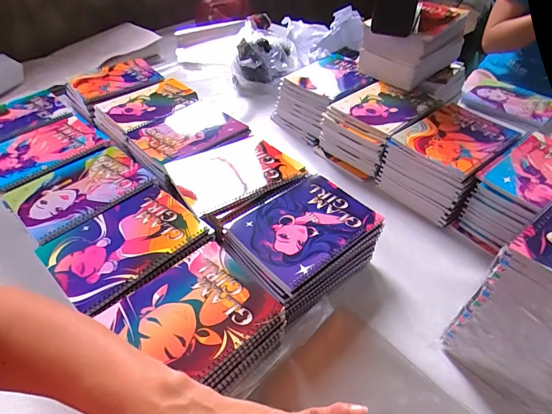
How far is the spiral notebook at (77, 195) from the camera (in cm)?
60.0
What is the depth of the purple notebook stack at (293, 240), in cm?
56.4
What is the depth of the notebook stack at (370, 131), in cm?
77.9
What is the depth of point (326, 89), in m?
0.810
